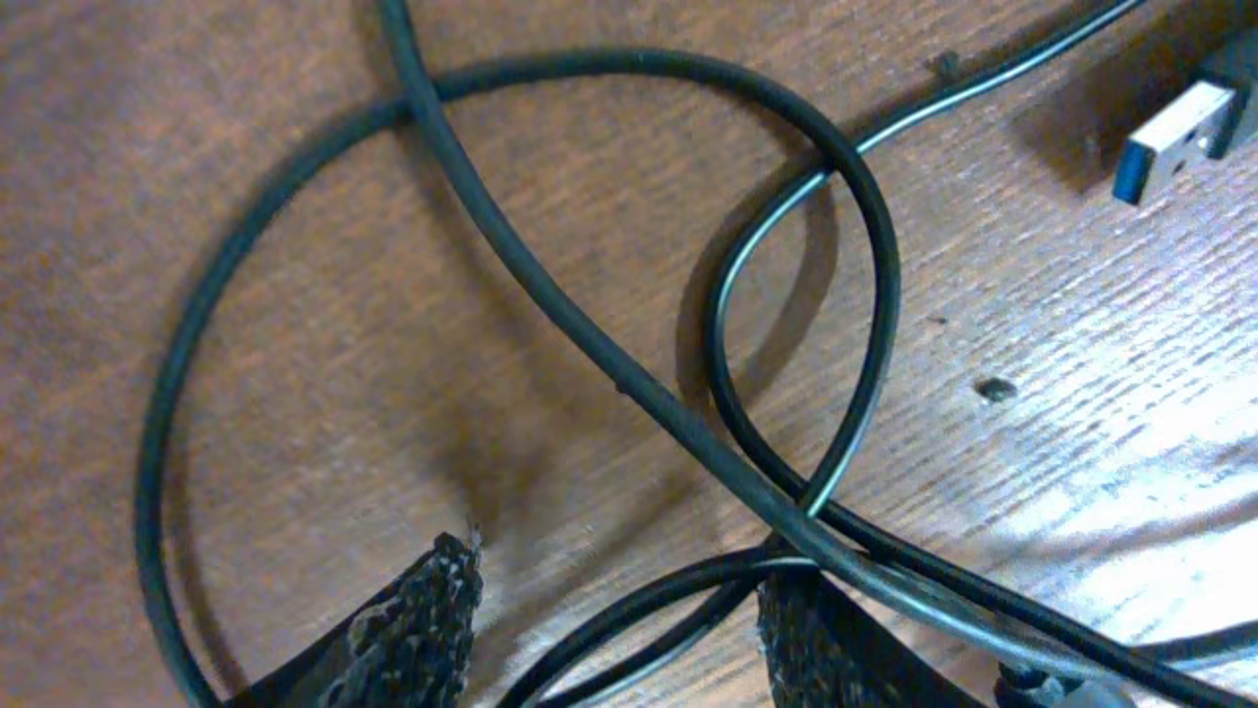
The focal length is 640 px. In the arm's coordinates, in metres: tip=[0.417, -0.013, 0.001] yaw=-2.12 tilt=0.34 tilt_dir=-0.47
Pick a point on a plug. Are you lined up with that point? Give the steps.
Plug: at (1200, 128)
Where the gripper would land: (626, 546)
Error right in the image ≈ 0.079 m
Error up in the image ≈ 0.066 m
Image right, in the arm's axes = (cos(yaw), sin(yaw)) = (cos(-2.12), sin(-2.12)) = (-0.522, -0.853)
Image up, in the arm's axes = (-sin(yaw), cos(yaw)) = (0.853, -0.522)
Move = error right · image right + error up · image up = 0.079 · (-0.522, -0.853) + 0.066 · (0.853, -0.522) = (0.015, -0.102) m
Target = tip + move = (0.417, -0.013) + (0.015, -0.102) = (0.432, -0.115) m
Length of the move = √(0.015² + (-0.102)²) = 0.103 m
Lined up (within 0.02 m)? 0.103 ≥ 0.02, so no
